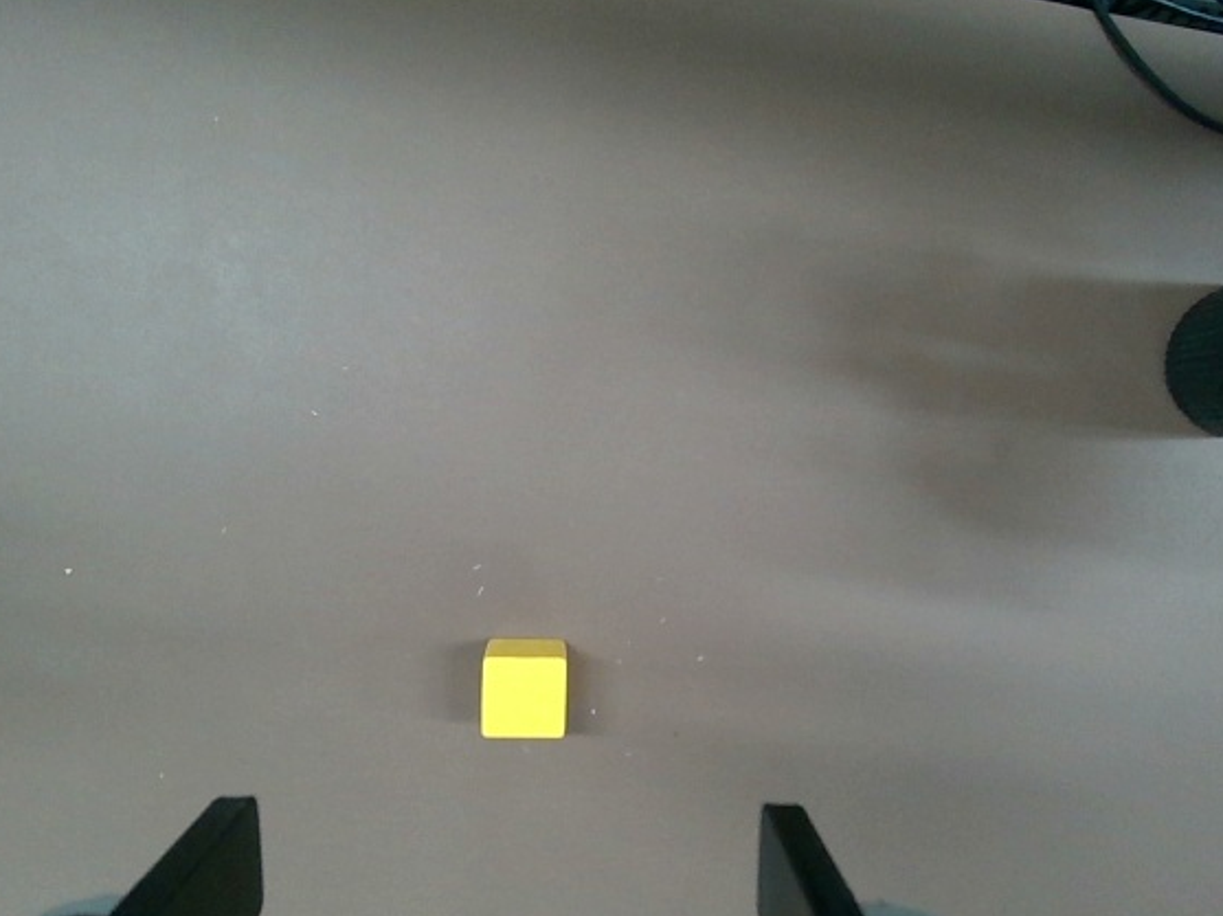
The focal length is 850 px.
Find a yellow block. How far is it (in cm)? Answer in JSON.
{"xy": [521, 671], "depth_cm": 49.9}
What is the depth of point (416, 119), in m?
0.521
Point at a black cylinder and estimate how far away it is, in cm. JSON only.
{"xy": [1219, 345], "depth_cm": 48.1}
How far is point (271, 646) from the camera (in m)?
0.551
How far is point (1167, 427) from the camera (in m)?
0.536
